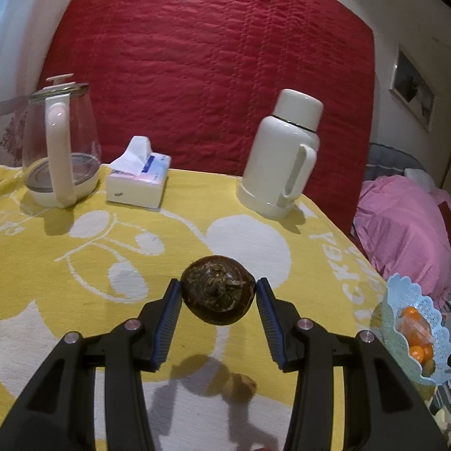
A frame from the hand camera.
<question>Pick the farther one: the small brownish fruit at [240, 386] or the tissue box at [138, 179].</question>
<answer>the tissue box</answer>
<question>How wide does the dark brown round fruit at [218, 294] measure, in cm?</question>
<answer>approx. 4.2 centimetres</answer>
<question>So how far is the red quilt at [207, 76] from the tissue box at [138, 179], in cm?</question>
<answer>approx. 66.3 centimetres</answer>
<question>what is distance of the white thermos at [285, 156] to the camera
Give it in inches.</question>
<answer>approx. 13.4 inches</answer>
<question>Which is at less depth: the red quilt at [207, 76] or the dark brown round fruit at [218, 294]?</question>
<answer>the dark brown round fruit</answer>
